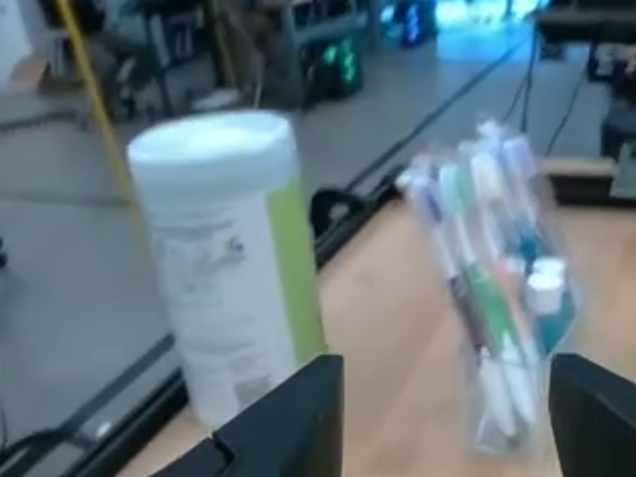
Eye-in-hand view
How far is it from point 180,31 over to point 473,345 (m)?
About 5.02 m
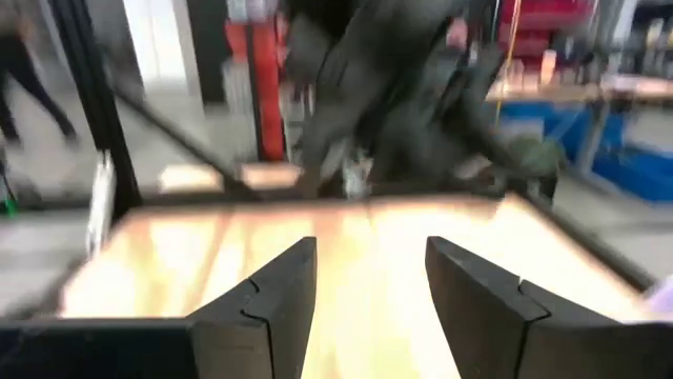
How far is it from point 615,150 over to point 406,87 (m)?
About 3.36 m
